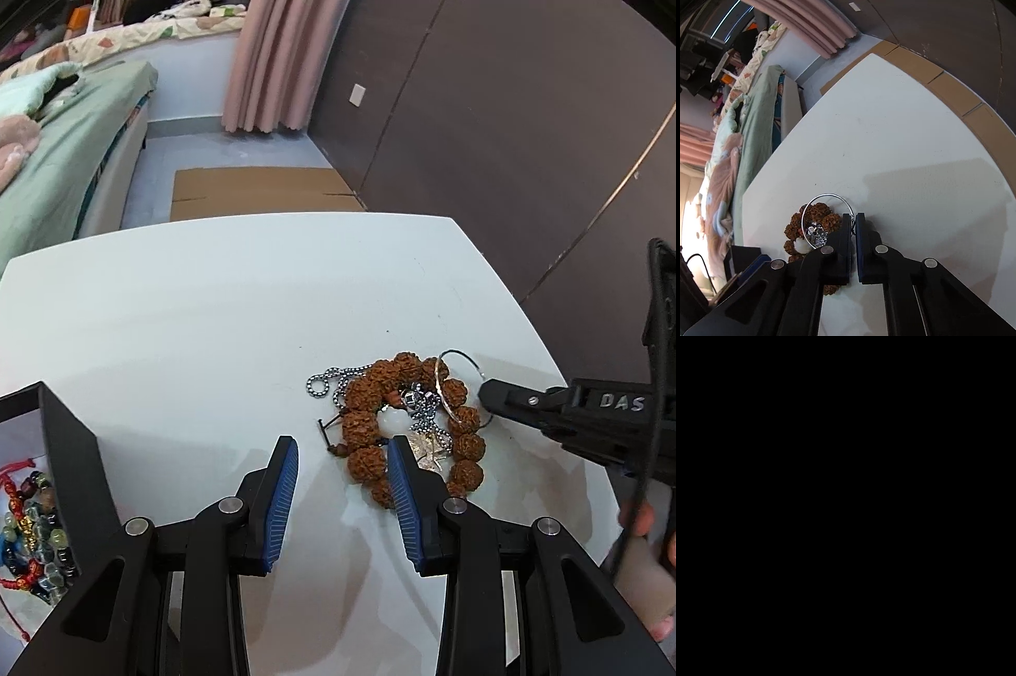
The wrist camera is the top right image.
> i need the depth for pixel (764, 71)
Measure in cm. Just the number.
111.1
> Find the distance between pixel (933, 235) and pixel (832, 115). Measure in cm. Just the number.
17.2
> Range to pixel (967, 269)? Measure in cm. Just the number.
6.2
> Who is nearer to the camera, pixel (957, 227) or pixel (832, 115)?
pixel (957, 227)
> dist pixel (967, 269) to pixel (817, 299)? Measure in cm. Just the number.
8.9
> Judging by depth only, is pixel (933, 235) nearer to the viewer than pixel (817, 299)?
Nope
